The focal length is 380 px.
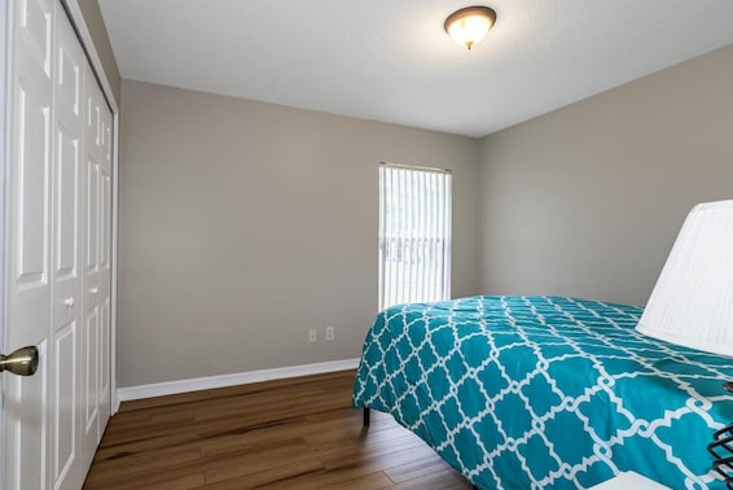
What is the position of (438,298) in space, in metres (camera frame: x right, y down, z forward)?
(0.80, 0.60, 4.20)

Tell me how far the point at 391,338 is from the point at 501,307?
0.70 metres

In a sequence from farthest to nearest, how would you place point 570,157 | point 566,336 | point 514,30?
point 570,157, point 514,30, point 566,336

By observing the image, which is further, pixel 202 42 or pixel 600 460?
pixel 202 42

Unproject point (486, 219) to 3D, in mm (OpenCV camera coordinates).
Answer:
(1383, -286, 4363)

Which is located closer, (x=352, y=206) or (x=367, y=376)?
(x=367, y=376)

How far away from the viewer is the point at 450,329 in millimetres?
1820

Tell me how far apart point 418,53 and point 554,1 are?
0.86 meters

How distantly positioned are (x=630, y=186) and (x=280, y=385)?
324 centimetres

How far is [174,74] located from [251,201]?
3.54 ft

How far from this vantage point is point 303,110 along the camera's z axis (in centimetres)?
358

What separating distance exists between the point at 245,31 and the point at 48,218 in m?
1.63

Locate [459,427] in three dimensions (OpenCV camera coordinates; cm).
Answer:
(40, 79, 161)

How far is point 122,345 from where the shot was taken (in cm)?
297

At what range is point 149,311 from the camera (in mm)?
3057

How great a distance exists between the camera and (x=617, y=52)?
8.16ft

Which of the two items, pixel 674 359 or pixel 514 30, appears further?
pixel 514 30

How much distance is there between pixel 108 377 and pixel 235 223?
4.66 ft

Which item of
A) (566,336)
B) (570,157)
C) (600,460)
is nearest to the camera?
(600,460)

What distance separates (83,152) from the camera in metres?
1.77

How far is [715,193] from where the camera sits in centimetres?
242

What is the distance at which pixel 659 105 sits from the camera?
272cm

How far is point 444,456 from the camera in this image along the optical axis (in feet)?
5.51
